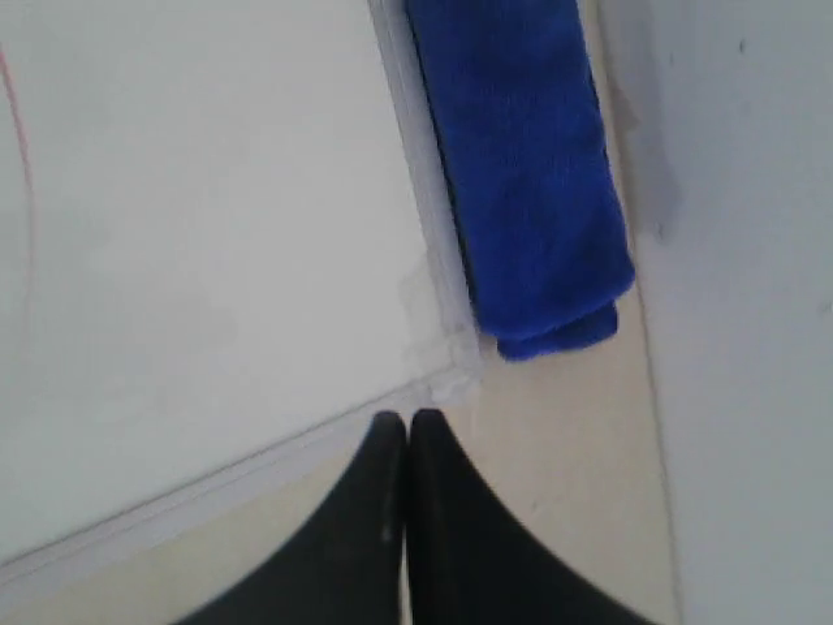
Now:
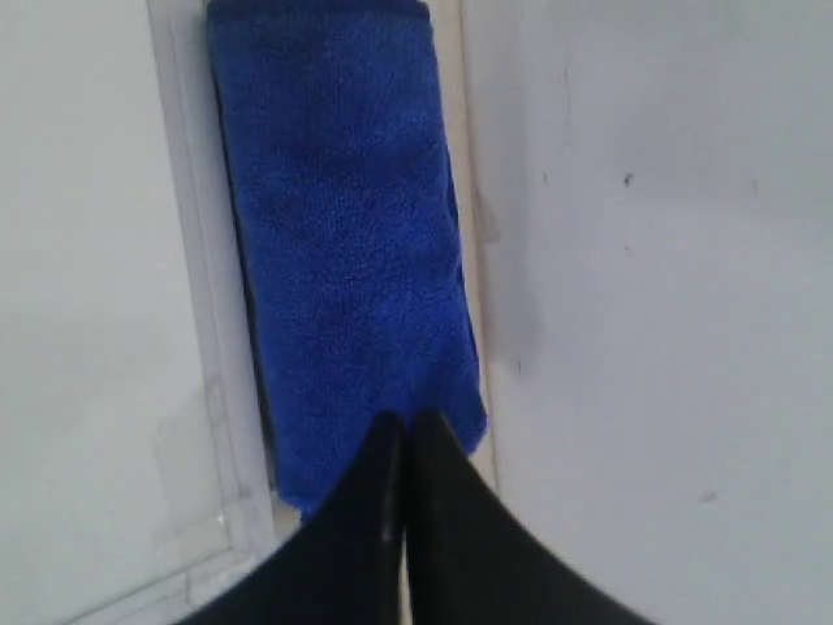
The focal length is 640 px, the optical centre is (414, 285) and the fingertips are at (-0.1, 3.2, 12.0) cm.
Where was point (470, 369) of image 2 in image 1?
[619, 228]
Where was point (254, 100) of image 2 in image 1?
[442, 34]
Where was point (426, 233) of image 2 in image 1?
[576, 119]
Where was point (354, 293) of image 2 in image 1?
[526, 171]
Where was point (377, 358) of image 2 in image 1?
[546, 220]
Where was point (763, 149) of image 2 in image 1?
out of view
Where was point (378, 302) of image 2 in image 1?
[544, 177]
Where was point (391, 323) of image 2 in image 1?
[555, 192]
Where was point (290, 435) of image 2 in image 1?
[487, 284]
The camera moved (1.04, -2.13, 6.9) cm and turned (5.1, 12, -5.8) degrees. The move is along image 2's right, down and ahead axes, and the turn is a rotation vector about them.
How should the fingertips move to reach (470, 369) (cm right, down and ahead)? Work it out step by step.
Same point in image 1: (619, 228)
Lens distortion: small
Without the rotation = (619, 228) rotated by (-5.1, -12, 5.8) degrees = (480, 300)
Parallax in y = 300 - 369 = -69 px
Pixels from centre = 300 - 285 = 15 px
Depth = (focal length * move down - pixels from centre * move ahead) / parallax = (640 * (-2.13) - 15 * 6.9) / (-69) = (-1363.2 - 103.5) / (-69) = -1466.7 / (-69) = 21.3 cm
Right of the camera = (x - centre x) * depth / focal length = (470 - 414) * 21.3 / 640 = 1.9 cm
Down from the camera = (y - centre y) * depth / focal length = (369 - 285) * 21.3 / 640 = 2.8 cm
Offset = (right, down, depth) - fingertips = (1.9, 2.8, 21.3) - (-0.1, 3.2, 12.0) = (2.0, -0.4, 9.3) cm
Would the fingertips close on that exact spot? no
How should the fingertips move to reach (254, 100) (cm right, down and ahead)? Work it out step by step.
Same point in image 1: (442, 34)
Lens distortion: small
Without the rotation = (442, 34) rotated by (-5.1, -12, 5.8) degrees = (330, 93)
Parallax in x = 330 - 254 = 76 px
Pixels from centre = 330 - 414 = -84 px
Depth = (focal length * move right - pixels from centre * move ahead) / parallax = (640 * 1.04 - (-84) * 6.9) / 76 = (665.6 - (-579.6)) / 76 = 1245.2 / 76 = 16.4 cm
Right of the camera = (x - centre x) * depth / focal length = (254 - 414) * 16.4 / 640 = -4.1 cm
Down from the camera = (y - centre y) * depth / focal length = (100 - 285) * 16.4 / 640 = -4.7 cm
Offset = (right, down, depth) - fingertips = (-4.1, -4.7, 16.4) - (-0.1, 3.2, 12.0) = (-4.0, -7.9, 4.4) cm
Would the fingertips close on that exact spot? no
